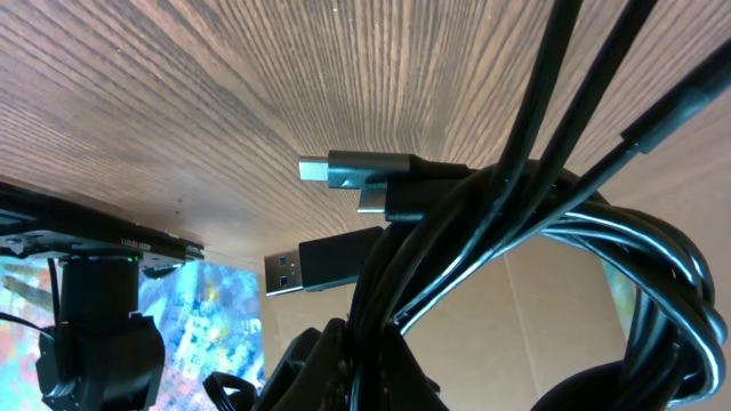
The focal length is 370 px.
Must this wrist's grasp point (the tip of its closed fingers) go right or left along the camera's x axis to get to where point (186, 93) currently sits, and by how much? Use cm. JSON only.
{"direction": "left", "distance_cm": 9.3}

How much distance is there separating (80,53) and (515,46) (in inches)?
8.06

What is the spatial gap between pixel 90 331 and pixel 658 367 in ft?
1.270

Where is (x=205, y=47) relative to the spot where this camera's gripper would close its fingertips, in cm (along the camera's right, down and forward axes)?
(-7.1, -10.4, 6.9)

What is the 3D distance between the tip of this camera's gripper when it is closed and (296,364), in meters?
0.094

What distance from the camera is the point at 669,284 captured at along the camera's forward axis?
0.295 feet

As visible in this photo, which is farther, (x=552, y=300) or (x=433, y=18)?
(x=552, y=300)

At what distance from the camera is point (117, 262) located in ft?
1.157

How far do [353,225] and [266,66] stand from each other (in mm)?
367

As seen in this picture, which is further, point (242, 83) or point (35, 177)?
point (35, 177)

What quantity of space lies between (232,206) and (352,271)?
209mm

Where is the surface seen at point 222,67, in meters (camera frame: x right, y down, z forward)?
(-0.070, -0.067, 0.179)

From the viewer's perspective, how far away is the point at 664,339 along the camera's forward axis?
9.7 cm

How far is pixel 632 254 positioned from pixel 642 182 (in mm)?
565

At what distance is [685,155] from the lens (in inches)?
17.30

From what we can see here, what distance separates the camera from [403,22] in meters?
0.167

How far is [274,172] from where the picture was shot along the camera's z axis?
312 mm

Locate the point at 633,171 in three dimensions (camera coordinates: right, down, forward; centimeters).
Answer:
(34.4, -4.4, 47.5)

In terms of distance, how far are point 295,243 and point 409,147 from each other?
353 mm

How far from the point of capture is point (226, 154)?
0.267 metres

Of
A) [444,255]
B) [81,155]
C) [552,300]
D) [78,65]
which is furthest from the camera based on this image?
[552,300]

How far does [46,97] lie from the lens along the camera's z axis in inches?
7.07

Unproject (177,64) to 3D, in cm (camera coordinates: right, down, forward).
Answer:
(-8.8, -6.6, 17.1)

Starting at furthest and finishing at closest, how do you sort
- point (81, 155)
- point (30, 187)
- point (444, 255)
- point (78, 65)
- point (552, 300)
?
point (552, 300)
point (30, 187)
point (81, 155)
point (78, 65)
point (444, 255)

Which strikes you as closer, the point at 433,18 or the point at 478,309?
the point at 433,18

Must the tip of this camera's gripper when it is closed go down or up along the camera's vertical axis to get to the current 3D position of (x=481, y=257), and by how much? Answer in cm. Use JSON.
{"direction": "up", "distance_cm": 2.2}

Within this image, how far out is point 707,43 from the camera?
0.218 metres
